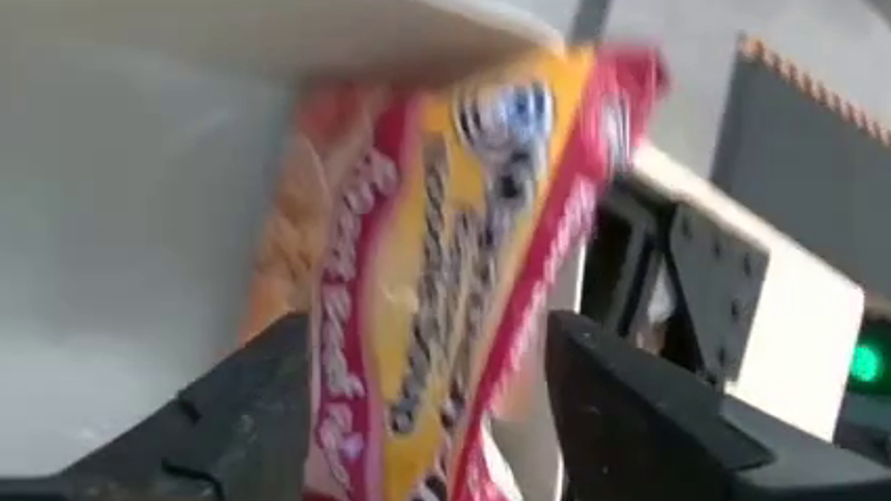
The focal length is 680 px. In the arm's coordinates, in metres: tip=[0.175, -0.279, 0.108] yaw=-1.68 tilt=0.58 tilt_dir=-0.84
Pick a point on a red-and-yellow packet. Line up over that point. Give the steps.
Red-and-yellow packet: at (468, 317)
Spot straight below the gripper: (273, 301)
Error right in the image ≈ 0.024 m
Error up in the image ≈ 0.000 m
Image right, in the arm's axes = (cos(yaw), sin(yaw)) = (cos(-1.68), sin(-1.68)) = (-0.109, -0.994)
Image up, in the arm's axes = (-sin(yaw), cos(yaw)) = (0.994, -0.109)
Move = error right * image right + error up * image up = 0.024 * (-0.109, -0.994) + 0.000 * (0.994, -0.109) = (-0.003, -0.024) m
Target = tip + move = (0.175, -0.279) + (-0.003, -0.024) = (0.172, -0.303) m
Length of the move = sqrt((-0.003)^2 + (-0.024)^2) = 0.024 m
Lined up already (within 0.02 m)? 0.024 >= 0.02, so no
